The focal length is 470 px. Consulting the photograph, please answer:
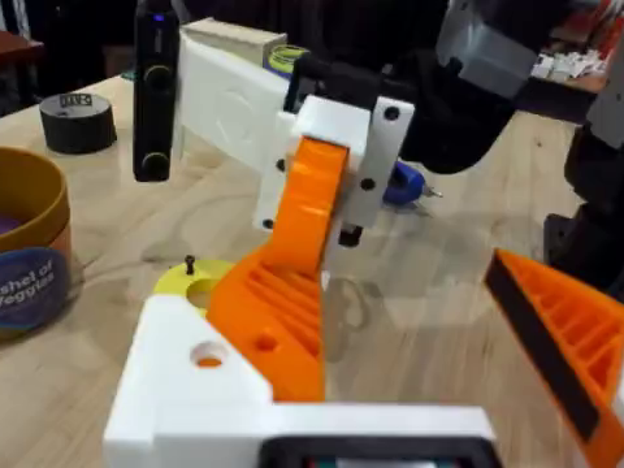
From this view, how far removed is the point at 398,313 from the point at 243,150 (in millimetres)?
208

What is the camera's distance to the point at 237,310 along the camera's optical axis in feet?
0.531

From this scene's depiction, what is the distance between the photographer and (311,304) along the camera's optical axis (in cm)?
17.1

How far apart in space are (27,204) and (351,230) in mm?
285

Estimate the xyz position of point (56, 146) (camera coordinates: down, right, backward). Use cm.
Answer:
(-11.1, -32.2, -57.2)

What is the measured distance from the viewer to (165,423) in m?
0.101

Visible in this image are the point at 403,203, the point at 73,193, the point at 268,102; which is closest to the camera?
the point at 268,102

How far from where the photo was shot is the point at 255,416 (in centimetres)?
10.7

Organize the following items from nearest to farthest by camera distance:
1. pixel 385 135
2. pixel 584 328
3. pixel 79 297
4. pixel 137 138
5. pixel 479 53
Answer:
1. pixel 584 328
2. pixel 385 135
3. pixel 479 53
4. pixel 137 138
5. pixel 79 297

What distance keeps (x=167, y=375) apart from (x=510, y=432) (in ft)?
0.969

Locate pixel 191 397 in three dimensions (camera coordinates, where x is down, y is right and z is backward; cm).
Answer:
(4.1, -3.0, -11.7)

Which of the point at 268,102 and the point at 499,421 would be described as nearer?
the point at 268,102

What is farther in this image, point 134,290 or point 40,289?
point 134,290

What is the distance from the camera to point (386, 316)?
41.5cm

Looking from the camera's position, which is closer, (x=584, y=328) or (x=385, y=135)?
(x=584, y=328)

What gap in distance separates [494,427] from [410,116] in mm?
229

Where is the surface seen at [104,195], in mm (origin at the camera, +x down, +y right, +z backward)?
(-43, -230, -508)

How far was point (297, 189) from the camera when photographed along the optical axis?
18.3cm

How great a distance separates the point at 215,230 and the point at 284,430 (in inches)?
15.29

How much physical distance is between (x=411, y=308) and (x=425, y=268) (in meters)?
0.066

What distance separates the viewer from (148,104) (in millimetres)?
324

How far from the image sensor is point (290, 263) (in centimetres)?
17.9

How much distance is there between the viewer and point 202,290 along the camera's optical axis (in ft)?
1.300
